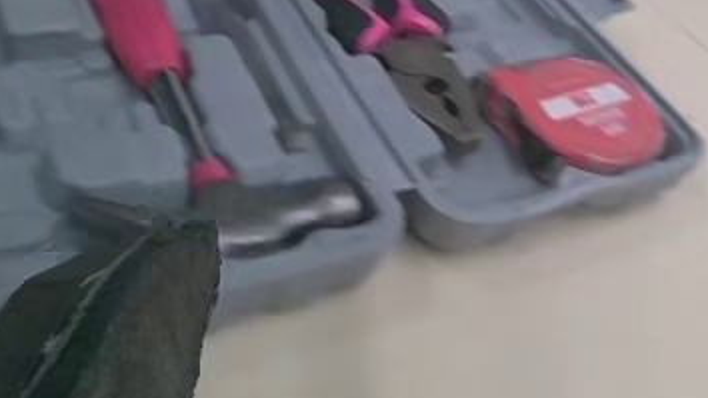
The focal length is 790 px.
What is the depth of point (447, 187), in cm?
25.3
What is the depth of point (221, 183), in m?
0.220
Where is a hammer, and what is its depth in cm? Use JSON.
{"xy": [261, 221], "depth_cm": 21.4}
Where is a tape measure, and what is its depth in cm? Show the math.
Position in the image: (571, 111)
Opposite edges: (496, 128), (654, 106)
Span in the image = √((654 − 496)² + (128 − 106)²) = 160 px
Actual span ≈ 6.0 cm
Distance from the camera = focal length × actual span ÷ span in the image = 790 × 6.0 ÷ 160 = 29.6 cm
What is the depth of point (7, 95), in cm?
22.4
